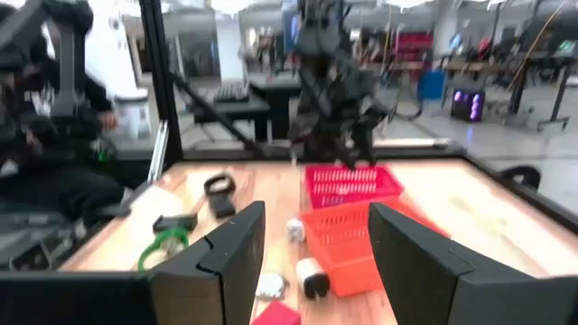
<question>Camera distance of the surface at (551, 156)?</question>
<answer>approx. 282 cm</answer>
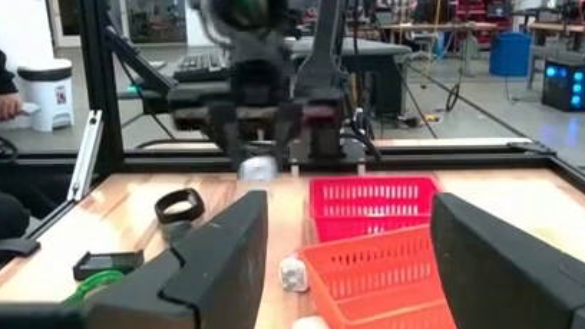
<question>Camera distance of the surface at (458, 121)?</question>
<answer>approx. 345 cm</answer>
